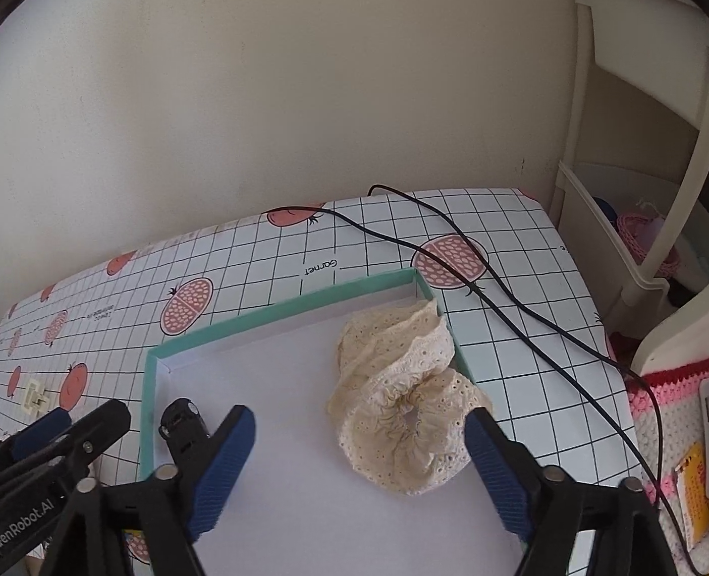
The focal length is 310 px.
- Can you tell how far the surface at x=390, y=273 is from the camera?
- 21.8 cm.
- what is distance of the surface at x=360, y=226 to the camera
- 29.6 cm.
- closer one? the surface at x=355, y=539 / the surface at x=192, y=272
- The surface at x=355, y=539.
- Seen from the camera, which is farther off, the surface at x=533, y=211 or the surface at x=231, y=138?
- The surface at x=231, y=138.
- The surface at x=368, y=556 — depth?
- 12.7 cm.
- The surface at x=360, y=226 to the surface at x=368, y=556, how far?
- 27.0 cm.
